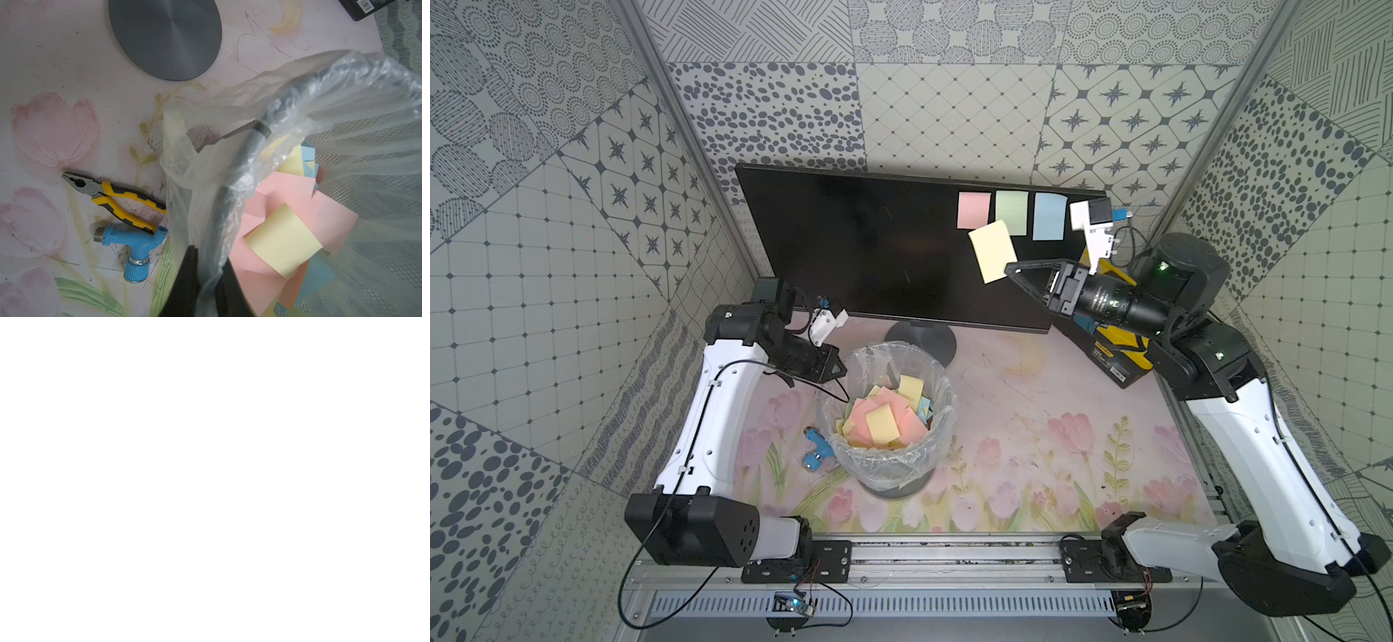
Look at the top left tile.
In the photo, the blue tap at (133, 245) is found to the left of the gripper.
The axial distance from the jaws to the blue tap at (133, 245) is 5.2 in.
